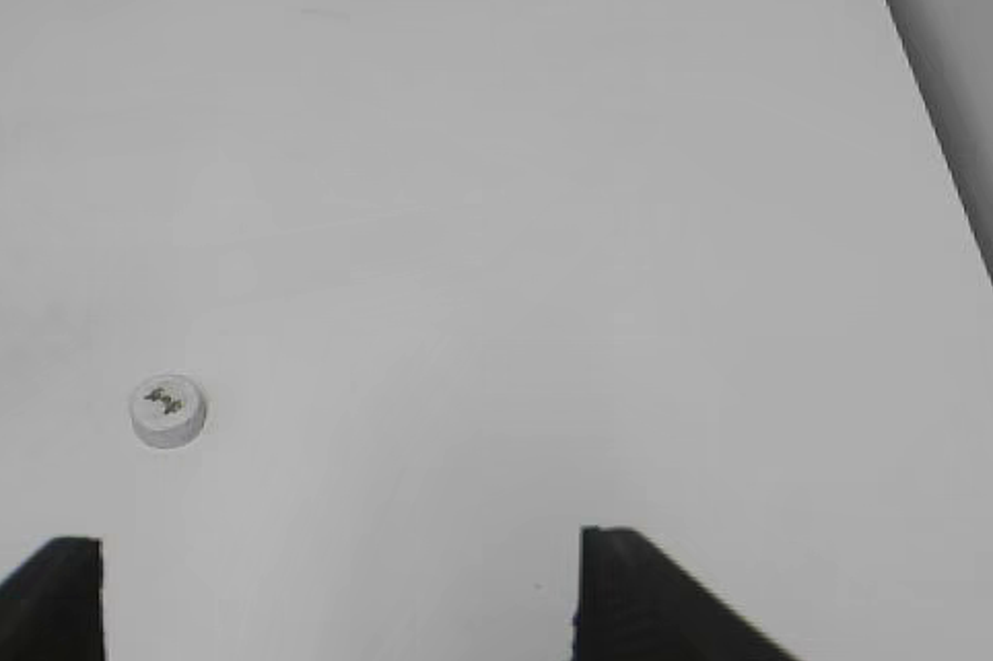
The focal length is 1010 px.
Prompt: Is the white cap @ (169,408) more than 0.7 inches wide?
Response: Yes

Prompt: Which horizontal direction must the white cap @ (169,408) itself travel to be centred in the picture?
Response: Right

